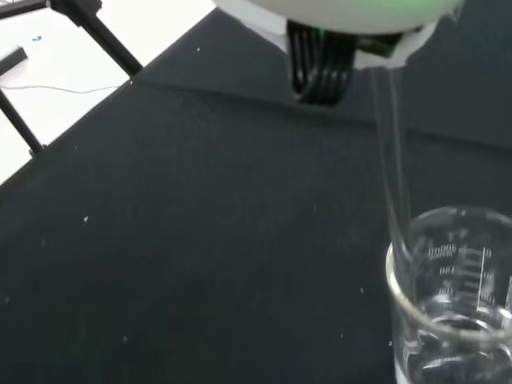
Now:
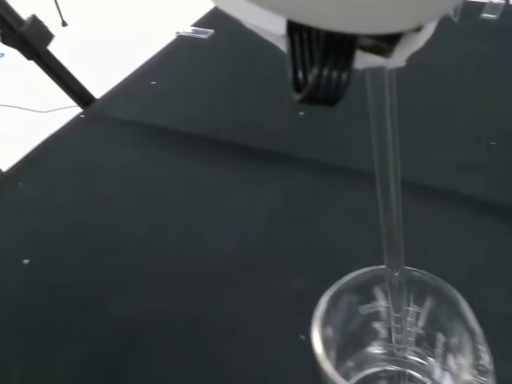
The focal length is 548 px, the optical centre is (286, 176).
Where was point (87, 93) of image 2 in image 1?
[134, 60]
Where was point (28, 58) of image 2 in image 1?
[77, 25]
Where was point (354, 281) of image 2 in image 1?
[426, 224]
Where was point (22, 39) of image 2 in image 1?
[73, 5]
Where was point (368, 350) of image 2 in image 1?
[435, 298]
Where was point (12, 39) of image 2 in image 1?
[61, 5]
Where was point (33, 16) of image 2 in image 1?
out of view
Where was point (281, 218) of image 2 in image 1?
[334, 177]
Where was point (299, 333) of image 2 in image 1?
[362, 287]
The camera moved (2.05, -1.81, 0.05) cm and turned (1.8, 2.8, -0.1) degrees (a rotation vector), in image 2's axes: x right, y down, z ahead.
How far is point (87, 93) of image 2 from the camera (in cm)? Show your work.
Match in image 1: (134, 60)
Lens distortion: small
With the camera's turn undone = (134, 60) rotated by (-1.8, -2.8, 0.1) degrees = (106, 76)
Shift in x = 106 − 87 = 19 px
Pixels from centre = 106 − 286 = -180 px
Depth = (focal length × move right − pixels from centre × move ahead) ÷ shift = (548 × 2.05 − (-180) × 0.05) ÷ 19 = (1123.4 − (-9)) ÷ 19 = 1132.4 ÷ 19 = 59.6 cm
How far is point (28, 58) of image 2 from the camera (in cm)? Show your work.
Match in image 1: (77, 25)
Lens distortion: small
With the camera's turn undone = (77, 25) rotated by (-1.8, -2.8, 0.1) degrees = (48, 40)
Shift in x = 48 − 28 = 20 px
Pixels from centre = 48 − 286 = -238 px
Depth = (focal length × move right − pixels from centre × move ahead) ÷ shift = (548 × 2.05 − (-238) × 0.05) ÷ 20 = (1123.4 − (-11.9)) ÷ 20 = 1135.3 ÷ 20 = 56.8 cm
